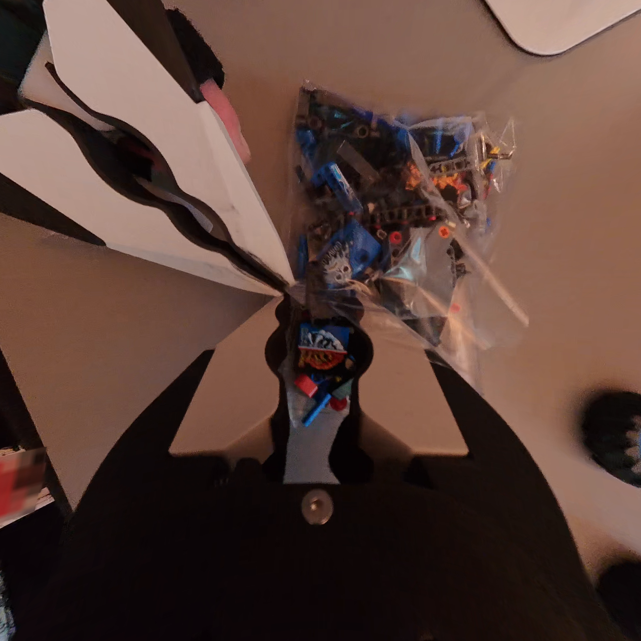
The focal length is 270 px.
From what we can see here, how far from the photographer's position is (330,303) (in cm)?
14.3

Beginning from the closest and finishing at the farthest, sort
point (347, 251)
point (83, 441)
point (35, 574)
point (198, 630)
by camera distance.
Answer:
point (198, 630) < point (347, 251) < point (83, 441) < point (35, 574)

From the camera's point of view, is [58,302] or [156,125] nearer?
[156,125]

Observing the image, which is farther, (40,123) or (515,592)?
(40,123)

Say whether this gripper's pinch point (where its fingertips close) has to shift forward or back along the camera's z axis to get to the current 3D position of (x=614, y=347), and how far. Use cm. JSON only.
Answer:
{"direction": "forward", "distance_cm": 3.0}

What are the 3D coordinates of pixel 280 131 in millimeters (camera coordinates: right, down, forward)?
(-29, -138, 196)

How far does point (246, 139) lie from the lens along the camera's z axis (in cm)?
19.5

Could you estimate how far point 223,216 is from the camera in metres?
0.09

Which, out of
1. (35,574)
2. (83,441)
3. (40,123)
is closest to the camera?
(40,123)

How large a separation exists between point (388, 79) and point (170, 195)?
17.8cm

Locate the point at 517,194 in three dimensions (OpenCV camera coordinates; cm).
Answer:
(14.1, -9.0, 19.2)

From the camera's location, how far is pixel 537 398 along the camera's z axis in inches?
7.06

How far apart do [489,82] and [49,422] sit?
0.39m

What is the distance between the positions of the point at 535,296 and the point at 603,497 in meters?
0.14

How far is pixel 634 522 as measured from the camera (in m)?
0.17

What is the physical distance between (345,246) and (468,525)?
0.13 m

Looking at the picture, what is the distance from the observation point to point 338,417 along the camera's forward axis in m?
0.18

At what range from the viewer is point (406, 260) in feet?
0.46

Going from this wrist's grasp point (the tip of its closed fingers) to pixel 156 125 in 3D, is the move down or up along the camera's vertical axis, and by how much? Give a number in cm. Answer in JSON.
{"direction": "up", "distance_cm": 4.6}

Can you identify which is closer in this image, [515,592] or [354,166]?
[515,592]

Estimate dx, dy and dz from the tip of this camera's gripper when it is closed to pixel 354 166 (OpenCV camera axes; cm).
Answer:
(2.0, -8.0, 1.3)

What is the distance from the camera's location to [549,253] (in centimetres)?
18.8

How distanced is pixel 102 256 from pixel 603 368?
351 mm

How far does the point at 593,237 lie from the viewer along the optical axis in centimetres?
18.9

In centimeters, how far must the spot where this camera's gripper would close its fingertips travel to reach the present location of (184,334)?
10.1

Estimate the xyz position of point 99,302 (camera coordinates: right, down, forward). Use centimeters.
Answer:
(-15.1, -1.2, 18.4)

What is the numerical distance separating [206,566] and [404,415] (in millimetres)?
51
